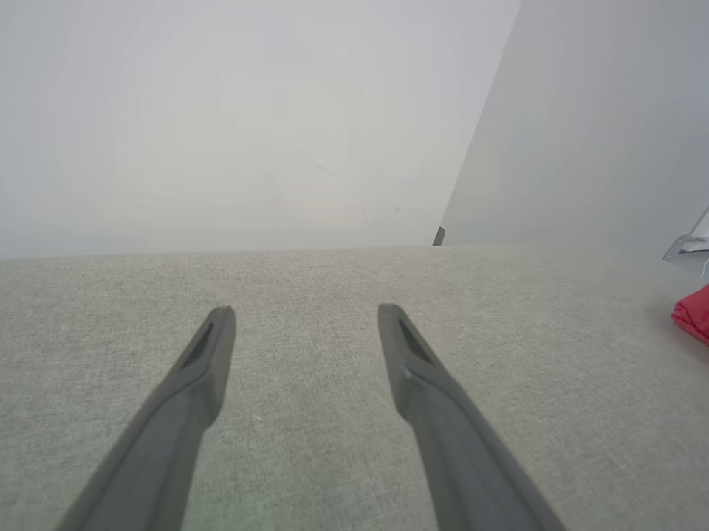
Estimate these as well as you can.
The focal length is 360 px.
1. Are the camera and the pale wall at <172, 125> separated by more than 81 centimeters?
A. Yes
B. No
B
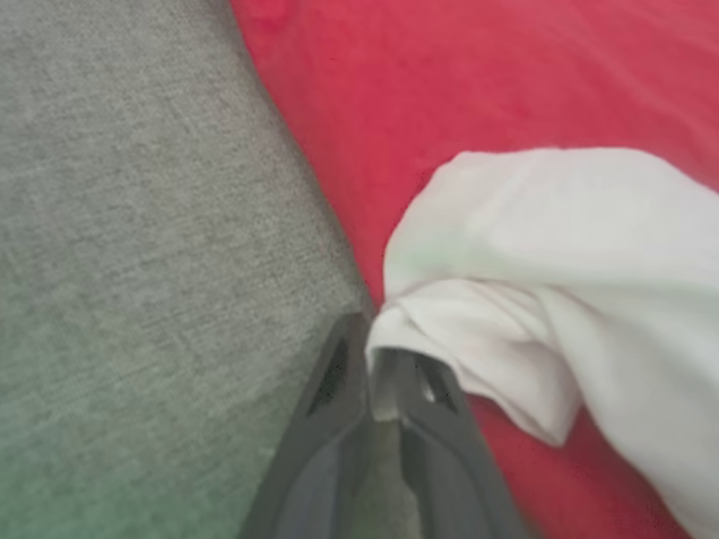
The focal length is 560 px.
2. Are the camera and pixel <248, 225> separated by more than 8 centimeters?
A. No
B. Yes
B
